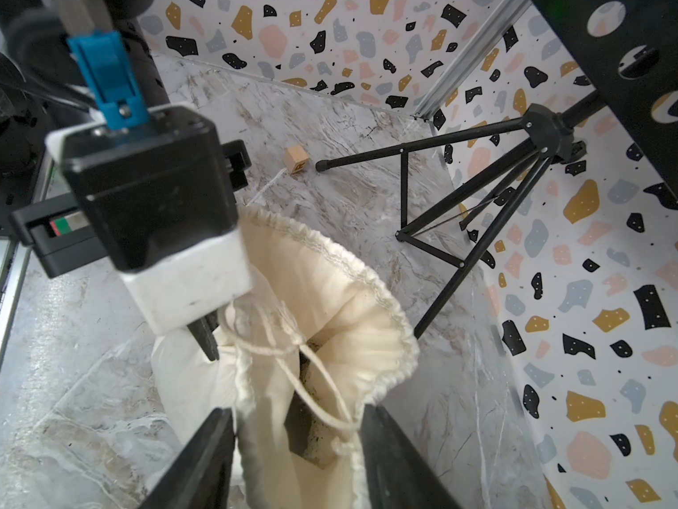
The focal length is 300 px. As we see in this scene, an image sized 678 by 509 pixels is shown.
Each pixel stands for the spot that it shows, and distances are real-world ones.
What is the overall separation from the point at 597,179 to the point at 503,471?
16.99 inches

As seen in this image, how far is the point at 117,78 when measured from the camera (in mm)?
58

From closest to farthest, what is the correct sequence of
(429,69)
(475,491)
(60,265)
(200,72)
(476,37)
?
(60,265) → (475,491) → (200,72) → (476,37) → (429,69)

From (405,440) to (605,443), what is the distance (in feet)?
1.89

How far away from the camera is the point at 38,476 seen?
247mm

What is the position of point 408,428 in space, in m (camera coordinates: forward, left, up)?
(0.439, -0.095, -0.229)

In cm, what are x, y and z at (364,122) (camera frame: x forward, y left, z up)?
(64.3, -5.0, 26.1)

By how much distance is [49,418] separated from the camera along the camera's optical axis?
0.26m

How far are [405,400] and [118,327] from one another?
0.40m

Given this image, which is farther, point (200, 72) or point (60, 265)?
point (200, 72)

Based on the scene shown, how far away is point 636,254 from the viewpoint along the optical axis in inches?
18.28

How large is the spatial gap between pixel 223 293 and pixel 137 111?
4.5 cm

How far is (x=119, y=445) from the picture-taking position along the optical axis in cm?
28.3

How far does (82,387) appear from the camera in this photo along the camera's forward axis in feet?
0.93

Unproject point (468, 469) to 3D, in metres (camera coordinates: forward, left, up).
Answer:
(0.459, -0.181, -0.288)

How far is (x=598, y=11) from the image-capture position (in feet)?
0.92

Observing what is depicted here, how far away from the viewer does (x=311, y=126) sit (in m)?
0.57

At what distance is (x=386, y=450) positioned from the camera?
0.08 metres

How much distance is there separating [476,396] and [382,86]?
62.4cm

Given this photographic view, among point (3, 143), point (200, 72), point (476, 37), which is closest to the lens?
point (3, 143)

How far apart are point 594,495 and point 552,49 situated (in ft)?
2.15

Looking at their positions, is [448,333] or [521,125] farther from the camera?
[448,333]

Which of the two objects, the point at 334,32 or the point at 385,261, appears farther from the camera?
the point at 334,32
